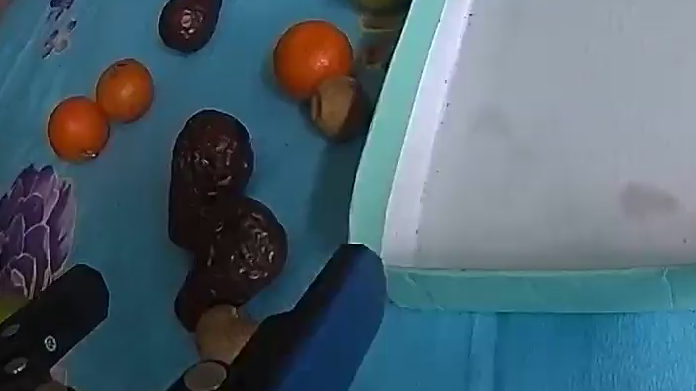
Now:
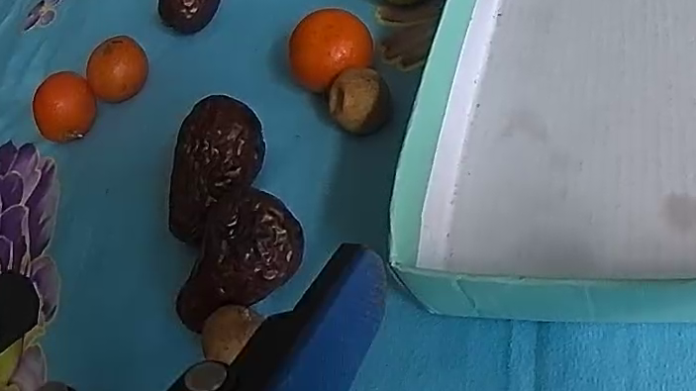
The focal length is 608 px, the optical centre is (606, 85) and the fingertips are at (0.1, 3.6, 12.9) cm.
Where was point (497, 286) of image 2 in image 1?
[450, 279]
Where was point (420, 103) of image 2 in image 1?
[382, 106]
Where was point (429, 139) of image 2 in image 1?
[393, 140]
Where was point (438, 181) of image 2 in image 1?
[404, 180]
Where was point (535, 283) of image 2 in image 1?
[486, 275]
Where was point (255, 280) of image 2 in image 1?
[242, 281]
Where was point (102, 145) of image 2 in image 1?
[113, 163]
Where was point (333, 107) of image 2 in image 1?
[314, 115]
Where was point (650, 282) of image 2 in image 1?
[604, 271]
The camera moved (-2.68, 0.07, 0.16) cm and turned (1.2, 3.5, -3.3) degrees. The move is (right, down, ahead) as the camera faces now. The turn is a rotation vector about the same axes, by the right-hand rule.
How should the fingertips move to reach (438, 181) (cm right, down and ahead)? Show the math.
In image 1: (404, 180)
Lens distortion: small
Corrected for the turn = (404, 180) rotated by (-1.2, -3.5, 3.3) degrees = (355, 182)
Parallax in x = 355 − 438 = -83 px
Pixels from centre = 355 − 606 = -251 px
Depth = (focal length × move right − pixels from centre × move ahead) / parallax = (608 × (-2.68) − (-251) × 0.16) / (-83) = (-1629.44 − (-40.16)) / (-83) = -1589.28 / (-83) = 19.1 cm
Right of the camera ≈ -5.5 cm
Down from the camera ≈ 3.2 cm
Offset = (right, down, depth) − fingertips = (-5.5, 3.2, 19.1) − (0.1, 3.6, 12.9) = (-5.6, -0.4, 6.2) cm
If I closed now, would that point be between the fingertips? no
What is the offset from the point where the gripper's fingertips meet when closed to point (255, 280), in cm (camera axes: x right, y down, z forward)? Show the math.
In image 1: (242, 281)
Lens distortion: too large to triangulate
Estimated depth ≈ 15.9 cm
Right of the camera ≈ -10.9 cm
Down from the camera ≈ 6.1 cm
Offset = (right, down, depth) − fingertips = (-10.9, 6.1, 15.9) − (0.1, 3.6, 12.9) = (-11.0, 2.5, 3.0) cm
If I closed now, would that point be between the fingertips? no
